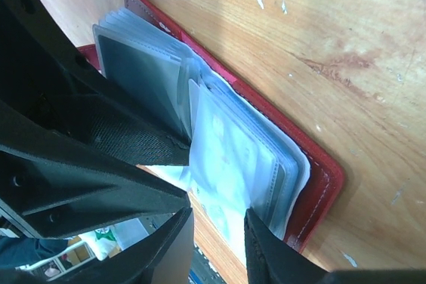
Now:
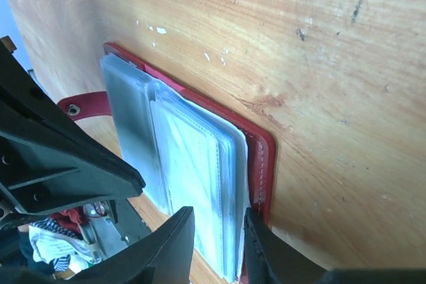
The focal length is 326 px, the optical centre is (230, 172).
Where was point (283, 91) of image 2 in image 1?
[375, 47]
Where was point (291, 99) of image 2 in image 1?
[386, 57]
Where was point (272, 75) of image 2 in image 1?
[360, 25]
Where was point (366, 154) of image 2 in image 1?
out of view
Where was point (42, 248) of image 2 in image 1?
hidden
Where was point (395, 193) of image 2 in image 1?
out of view
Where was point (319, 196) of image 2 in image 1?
[407, 183]
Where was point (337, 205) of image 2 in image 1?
out of view
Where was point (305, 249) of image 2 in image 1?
[371, 244]
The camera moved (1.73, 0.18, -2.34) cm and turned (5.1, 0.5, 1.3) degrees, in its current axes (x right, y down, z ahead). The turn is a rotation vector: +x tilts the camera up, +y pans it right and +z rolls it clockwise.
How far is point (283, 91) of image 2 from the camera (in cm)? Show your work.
Match in image 1: (375, 47)
Lens distortion: small
Without the rotation = (375, 47) rotated by (-5.1, -0.5, -1.3) degrees = (365, 77)
Parallax in x = 365 - 283 = 82 px
Pixels from centre = 365 - 230 = 135 px
Depth = (focal length * move right - pixels from centre * move ahead) / parallax = (326 * 1.73 - 135 * (-2.34)) / 82 = (563.98 - (-315.9)) / 82 = 879.88 / 82 = 10.7 cm
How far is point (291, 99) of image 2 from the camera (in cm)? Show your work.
Match in image 1: (386, 57)
Lens distortion: small
Without the rotation = (386, 57) rotated by (-5.1, -0.5, -1.3) degrees = (376, 86)
Parallax in x = 376 - 291 = 85 px
Pixels from centre = 376 - 230 = 146 px
Depth = (focal length * move right - pixels from centre * move ahead) / parallax = (326 * 1.73 - 146 * (-2.34)) / 85 = (563.98 - (-341.64)) / 85 = 905.62 / 85 = 10.7 cm
